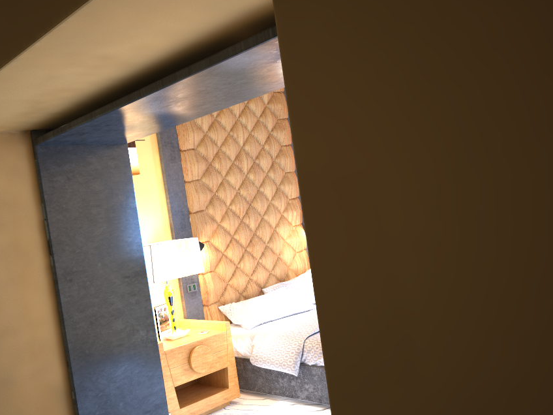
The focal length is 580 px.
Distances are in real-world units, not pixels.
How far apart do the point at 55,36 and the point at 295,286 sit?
4452 millimetres

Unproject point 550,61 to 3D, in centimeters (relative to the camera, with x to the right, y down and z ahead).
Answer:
(36, -19, 78)

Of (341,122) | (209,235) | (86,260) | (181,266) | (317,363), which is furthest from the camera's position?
(209,235)

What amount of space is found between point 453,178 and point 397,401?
41 cm

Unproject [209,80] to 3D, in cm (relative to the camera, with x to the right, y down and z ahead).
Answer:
(-27, -50, 232)

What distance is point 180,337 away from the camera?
15.5 ft

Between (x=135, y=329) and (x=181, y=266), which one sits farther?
(x=181, y=266)

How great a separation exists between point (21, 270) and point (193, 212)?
2368mm

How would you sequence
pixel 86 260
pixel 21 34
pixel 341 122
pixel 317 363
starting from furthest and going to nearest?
pixel 317 363 → pixel 86 260 → pixel 21 34 → pixel 341 122

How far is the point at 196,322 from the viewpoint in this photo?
5025mm

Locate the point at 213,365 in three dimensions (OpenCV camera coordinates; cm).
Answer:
(-51, 128, 461)

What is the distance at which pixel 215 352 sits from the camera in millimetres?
4640

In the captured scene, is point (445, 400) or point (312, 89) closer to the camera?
point (445, 400)

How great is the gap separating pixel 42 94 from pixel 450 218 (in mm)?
2128

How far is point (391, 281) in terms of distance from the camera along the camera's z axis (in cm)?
99

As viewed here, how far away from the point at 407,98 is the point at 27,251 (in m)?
2.79

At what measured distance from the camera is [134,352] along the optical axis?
353 cm

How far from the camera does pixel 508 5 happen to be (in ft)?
2.66

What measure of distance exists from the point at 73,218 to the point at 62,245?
0.17 meters

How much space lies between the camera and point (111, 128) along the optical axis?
10.1ft

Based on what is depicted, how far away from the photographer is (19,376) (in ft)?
10.1

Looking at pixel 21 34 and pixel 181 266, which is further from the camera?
pixel 181 266

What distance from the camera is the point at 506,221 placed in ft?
2.75
